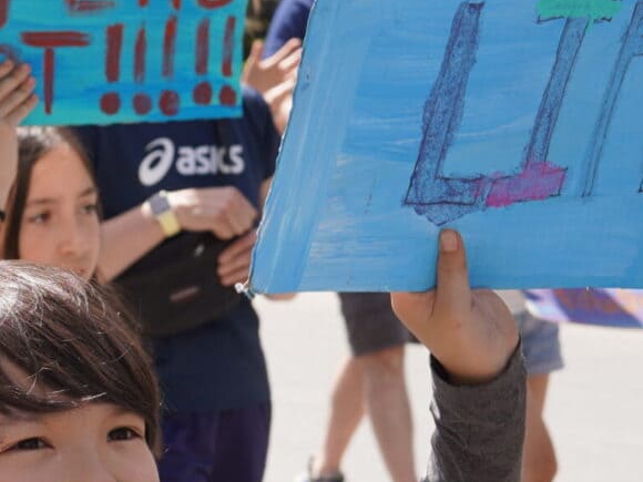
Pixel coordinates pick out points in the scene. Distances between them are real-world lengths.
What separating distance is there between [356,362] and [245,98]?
236 cm

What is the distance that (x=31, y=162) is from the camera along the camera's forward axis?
153 inches

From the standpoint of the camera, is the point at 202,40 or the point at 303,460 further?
the point at 303,460

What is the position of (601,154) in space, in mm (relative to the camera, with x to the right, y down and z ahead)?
(307, -96, 2389)

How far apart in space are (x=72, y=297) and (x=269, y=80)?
122 inches

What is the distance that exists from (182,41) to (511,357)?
1.59 m

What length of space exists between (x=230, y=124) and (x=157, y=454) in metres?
2.65

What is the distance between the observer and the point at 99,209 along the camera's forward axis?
4514 millimetres

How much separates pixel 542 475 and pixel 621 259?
134 inches

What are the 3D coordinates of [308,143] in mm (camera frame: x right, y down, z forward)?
(-14, -101, 2196)

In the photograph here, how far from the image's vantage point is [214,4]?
3.62 meters

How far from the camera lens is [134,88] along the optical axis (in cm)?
353

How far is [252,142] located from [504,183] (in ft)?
8.39

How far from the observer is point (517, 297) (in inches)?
235

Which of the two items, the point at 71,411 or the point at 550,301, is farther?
the point at 550,301

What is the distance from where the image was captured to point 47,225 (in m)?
3.83

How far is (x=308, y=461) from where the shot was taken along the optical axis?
863 centimetres

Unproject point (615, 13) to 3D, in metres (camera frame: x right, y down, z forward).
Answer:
(0.32, -0.25, 2.37)

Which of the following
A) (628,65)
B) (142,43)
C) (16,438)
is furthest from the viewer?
(142,43)

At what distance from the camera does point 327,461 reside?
756cm

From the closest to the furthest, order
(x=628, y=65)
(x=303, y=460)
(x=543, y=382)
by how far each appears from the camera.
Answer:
(x=628, y=65) < (x=543, y=382) < (x=303, y=460)

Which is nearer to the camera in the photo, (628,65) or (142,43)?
(628,65)

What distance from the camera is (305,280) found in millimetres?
2178
